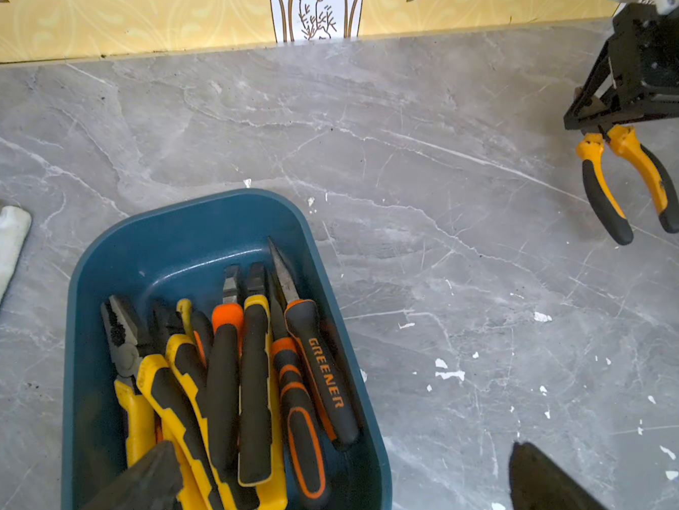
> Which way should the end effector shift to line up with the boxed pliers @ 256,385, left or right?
left
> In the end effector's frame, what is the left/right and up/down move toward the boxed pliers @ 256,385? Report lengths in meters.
left: 0.047, down: 0.054
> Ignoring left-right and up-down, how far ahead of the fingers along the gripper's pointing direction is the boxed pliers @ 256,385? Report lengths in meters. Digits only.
0.080
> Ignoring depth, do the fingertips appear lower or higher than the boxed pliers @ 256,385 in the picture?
lower
